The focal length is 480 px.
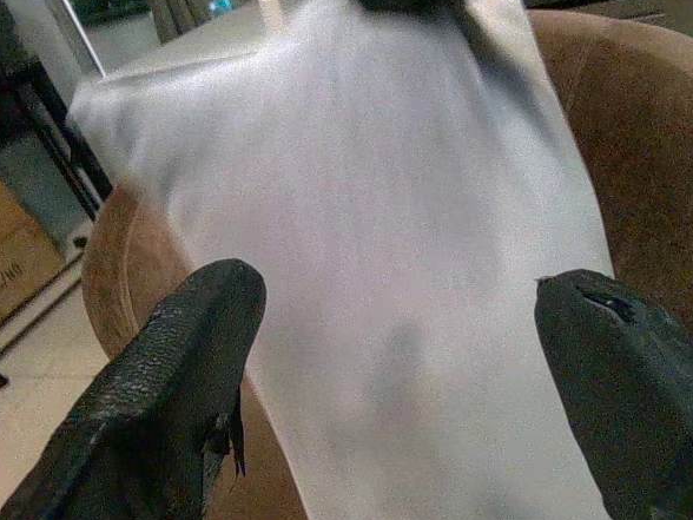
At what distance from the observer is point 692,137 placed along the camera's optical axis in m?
0.470

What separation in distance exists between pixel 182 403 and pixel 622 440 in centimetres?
6.4

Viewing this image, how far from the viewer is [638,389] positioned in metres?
0.067

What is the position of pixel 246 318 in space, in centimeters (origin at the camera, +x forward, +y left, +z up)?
(9.5, 1.9, -1.1)

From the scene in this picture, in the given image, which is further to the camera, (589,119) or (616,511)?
(589,119)

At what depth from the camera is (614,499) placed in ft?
0.245

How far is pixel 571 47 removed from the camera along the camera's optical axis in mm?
571

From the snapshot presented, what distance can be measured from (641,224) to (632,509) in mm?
533

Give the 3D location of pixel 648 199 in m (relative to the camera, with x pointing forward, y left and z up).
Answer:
(0.506, -0.325, 0.064)

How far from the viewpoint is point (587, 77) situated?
55.7cm

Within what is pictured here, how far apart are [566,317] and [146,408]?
0.236ft

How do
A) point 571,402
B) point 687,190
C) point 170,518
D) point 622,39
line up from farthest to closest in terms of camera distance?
1. point 622,39
2. point 687,190
3. point 571,402
4. point 170,518

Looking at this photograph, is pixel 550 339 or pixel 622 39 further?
pixel 622 39

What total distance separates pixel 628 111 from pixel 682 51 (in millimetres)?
79

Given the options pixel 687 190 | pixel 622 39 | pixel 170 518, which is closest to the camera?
pixel 170 518

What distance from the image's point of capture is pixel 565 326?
8.9cm

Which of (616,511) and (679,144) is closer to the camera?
(616,511)

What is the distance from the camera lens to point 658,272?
1.672 ft

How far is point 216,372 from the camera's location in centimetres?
7.7

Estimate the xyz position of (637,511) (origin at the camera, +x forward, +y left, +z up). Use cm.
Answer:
(6.9, -4.2, -3.7)

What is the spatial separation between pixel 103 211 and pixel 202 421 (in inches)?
26.08

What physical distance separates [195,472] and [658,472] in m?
0.064

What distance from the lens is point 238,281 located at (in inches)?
3.54
